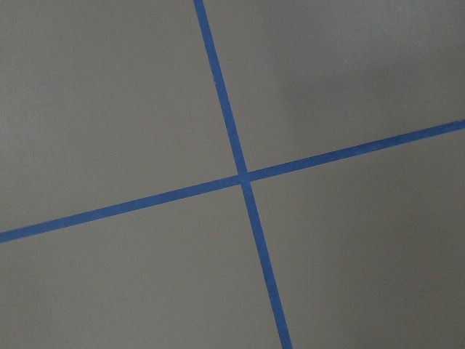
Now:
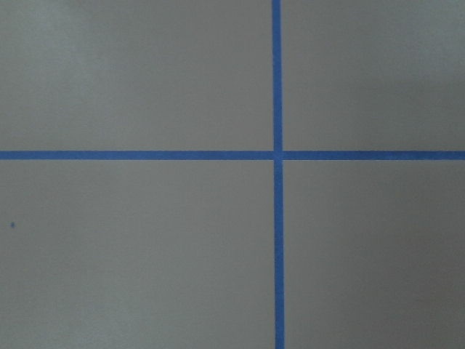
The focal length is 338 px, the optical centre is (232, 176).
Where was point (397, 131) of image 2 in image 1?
[358, 123]
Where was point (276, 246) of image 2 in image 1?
[266, 275]
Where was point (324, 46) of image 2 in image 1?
[263, 54]
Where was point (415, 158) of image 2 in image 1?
[382, 147]
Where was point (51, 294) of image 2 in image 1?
out of view
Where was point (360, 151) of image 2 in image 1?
[326, 153]
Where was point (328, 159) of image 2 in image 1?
[296, 169]
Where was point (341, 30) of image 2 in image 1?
[277, 33]
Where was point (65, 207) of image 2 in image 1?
[25, 293]
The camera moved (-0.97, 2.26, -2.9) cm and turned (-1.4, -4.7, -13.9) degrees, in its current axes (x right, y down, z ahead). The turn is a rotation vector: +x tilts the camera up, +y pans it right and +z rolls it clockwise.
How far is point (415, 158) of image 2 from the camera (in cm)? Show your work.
Match in image 1: (382, 147)
Lens distortion: small
With the camera's turn undone = (382, 147) rotated by (1.4, 4.7, 13.9) degrees = (420, 179)
Parallax in y = 179 - 158 = 21 px
Pixels from centre = 179 - 176 = 3 px
Depth = (focal length * move down - pixels from centre * move ahead) / parallax = (338 * 2.26 - 3 * (-2.9)) / 21 = (763.88 - (-8.7)) / 21 = 772.58 / 21 = 36.8 cm
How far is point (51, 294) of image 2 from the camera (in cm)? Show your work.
Match in image 1: out of view, so can't triangulate
Depth by eye: about 37.5 cm
